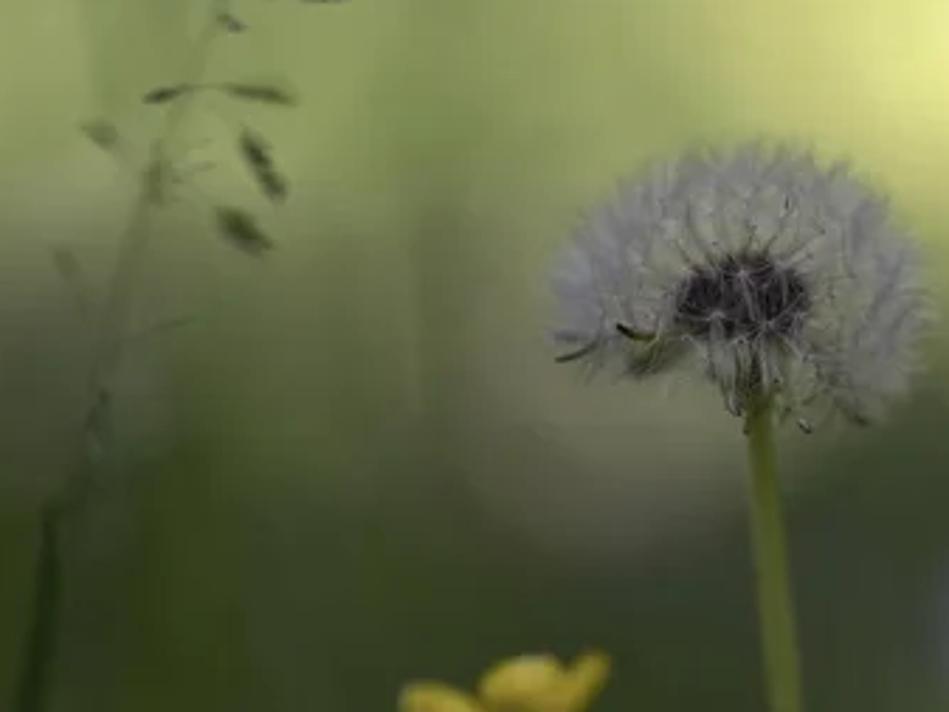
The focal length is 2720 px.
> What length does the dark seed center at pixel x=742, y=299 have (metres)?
0.015 m
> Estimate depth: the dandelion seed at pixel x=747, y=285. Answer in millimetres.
305 mm
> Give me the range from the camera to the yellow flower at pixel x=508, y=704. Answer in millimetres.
296 mm
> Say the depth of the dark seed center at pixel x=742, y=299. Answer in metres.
0.303 m
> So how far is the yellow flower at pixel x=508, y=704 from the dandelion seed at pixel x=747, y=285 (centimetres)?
5.4 cm
